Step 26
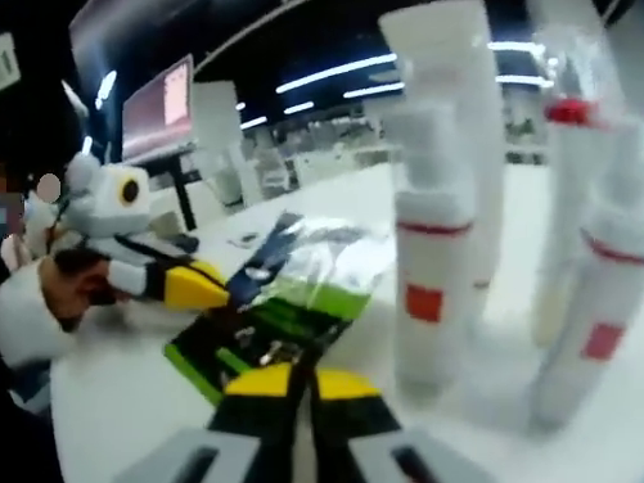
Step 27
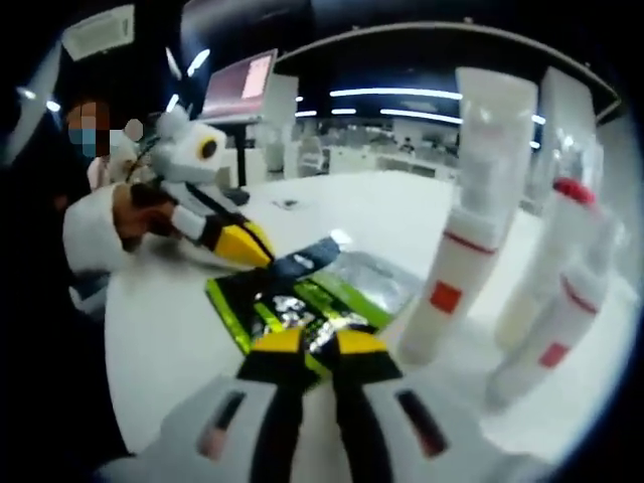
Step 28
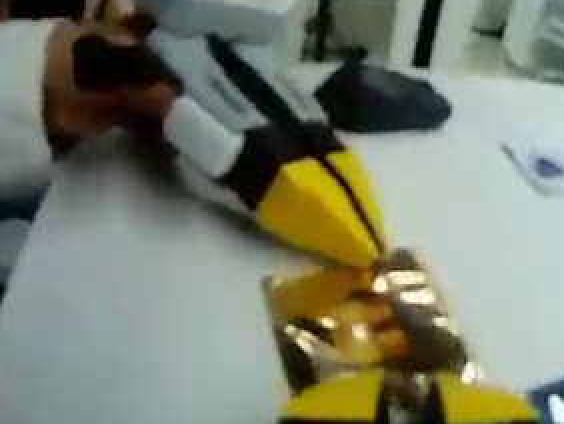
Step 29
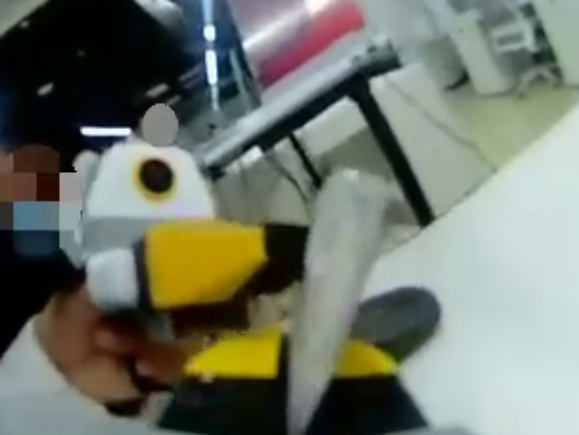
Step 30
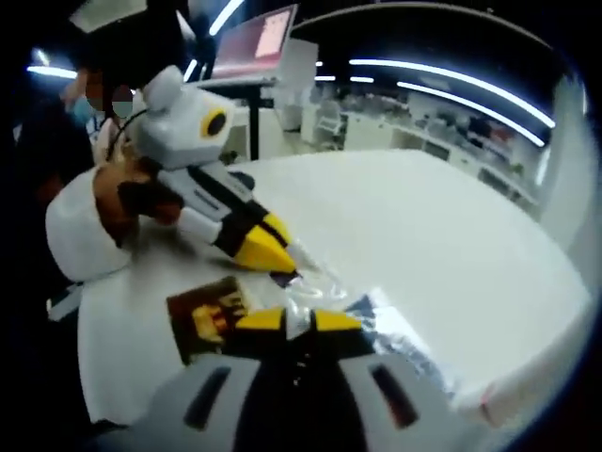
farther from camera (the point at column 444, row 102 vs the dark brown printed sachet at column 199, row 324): point at column 444, row 102
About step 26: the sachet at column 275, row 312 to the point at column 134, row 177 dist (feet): 0.6
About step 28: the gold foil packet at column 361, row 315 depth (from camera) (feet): 0.5
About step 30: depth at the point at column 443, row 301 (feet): 0.5
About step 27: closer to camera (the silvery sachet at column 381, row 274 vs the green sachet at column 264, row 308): green sachet
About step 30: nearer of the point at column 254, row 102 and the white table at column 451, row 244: white table at column 451, row 244
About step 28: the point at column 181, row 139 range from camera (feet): 0.5
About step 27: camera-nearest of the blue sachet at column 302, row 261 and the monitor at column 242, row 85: blue sachet
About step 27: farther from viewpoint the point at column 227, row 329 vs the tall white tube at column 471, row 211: point at column 227, row 329
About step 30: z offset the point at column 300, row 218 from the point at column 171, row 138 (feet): 0.4
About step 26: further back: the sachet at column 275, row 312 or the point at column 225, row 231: point at column 225, row 231
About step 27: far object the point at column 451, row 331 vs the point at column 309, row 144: point at column 309, row 144
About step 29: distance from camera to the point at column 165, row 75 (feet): 14.6
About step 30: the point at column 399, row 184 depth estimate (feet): 1.2
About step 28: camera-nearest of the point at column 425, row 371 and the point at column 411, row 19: point at column 425, row 371
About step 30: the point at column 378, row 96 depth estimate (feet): 11.9
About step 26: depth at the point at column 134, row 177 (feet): 0.6
